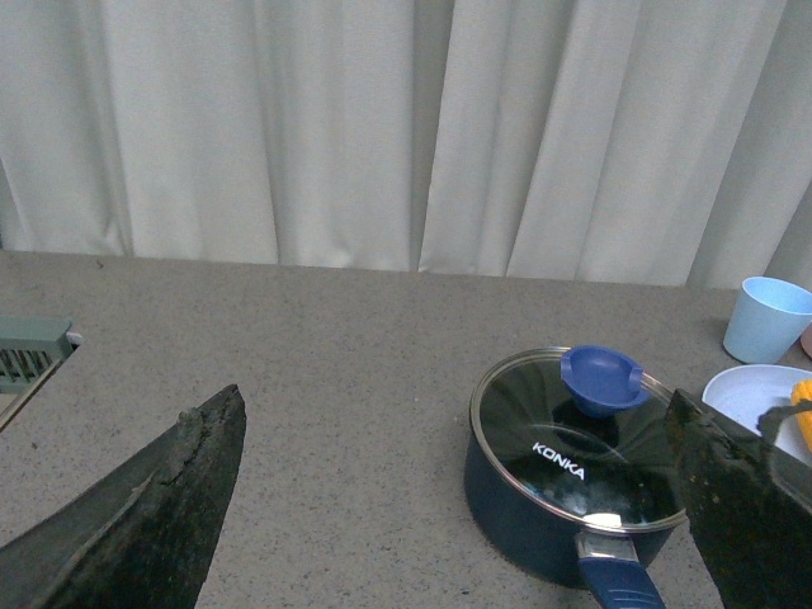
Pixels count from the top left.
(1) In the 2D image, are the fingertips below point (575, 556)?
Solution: No.
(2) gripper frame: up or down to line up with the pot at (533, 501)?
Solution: Shift down.
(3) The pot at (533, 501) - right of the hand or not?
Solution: Yes.
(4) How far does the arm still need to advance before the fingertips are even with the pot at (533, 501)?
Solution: Around 13.4 cm forward.
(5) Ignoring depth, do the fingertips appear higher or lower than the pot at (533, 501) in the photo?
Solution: The fingertips are higher in the photo.
